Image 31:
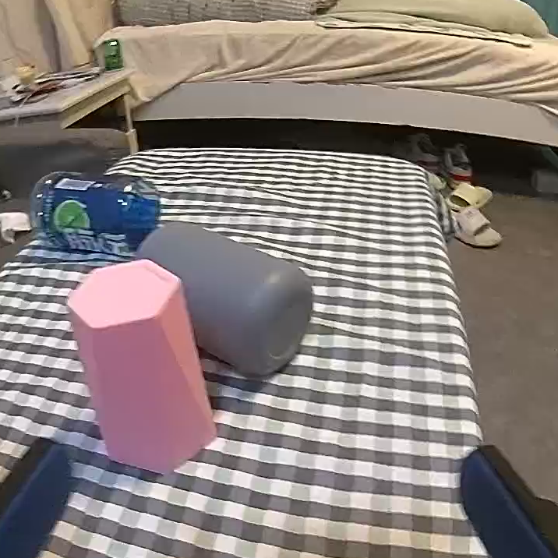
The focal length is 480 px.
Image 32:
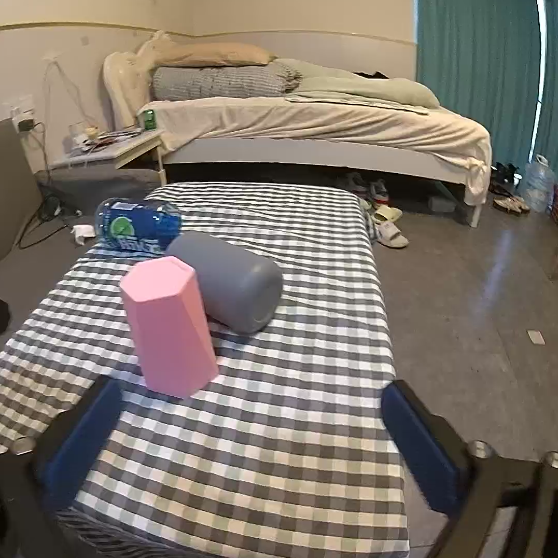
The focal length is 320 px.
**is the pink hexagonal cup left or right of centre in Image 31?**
left

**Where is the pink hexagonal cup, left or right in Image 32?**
left

